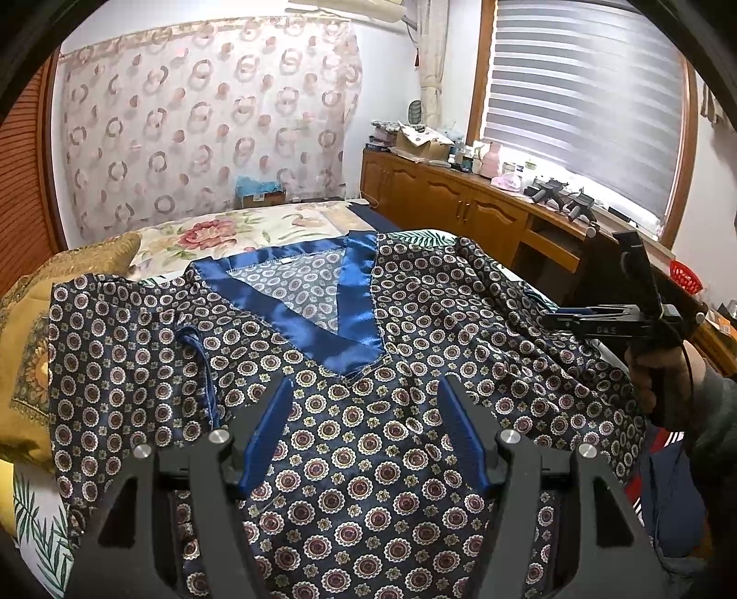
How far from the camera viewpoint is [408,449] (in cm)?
16.7

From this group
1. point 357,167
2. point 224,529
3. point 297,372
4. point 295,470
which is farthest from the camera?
point 357,167

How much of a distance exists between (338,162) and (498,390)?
221.0 centimetres

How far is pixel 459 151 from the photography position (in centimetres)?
166.6

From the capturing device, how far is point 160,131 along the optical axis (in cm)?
122.2

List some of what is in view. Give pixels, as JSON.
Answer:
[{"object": "mustard-yellow patterned cushion", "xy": [28, 350]}, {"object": "shiny blue V-neck band", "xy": [323, 304]}]

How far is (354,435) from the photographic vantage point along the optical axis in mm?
177

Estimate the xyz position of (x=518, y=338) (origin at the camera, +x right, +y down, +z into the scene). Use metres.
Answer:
(0.158, 0.033, 0.259)

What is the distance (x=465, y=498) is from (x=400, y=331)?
16.1 cm

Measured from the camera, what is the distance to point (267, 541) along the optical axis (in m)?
0.110

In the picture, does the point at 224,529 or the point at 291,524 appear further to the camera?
the point at 291,524

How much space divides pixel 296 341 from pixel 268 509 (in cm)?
14.3

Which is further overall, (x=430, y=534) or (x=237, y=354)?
(x=237, y=354)

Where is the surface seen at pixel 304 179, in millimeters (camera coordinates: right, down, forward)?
(-461, -969, 1982)

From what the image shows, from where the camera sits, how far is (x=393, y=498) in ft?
0.469

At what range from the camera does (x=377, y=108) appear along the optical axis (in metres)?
1.919

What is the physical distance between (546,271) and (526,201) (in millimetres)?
407

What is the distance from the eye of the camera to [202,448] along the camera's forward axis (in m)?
0.063
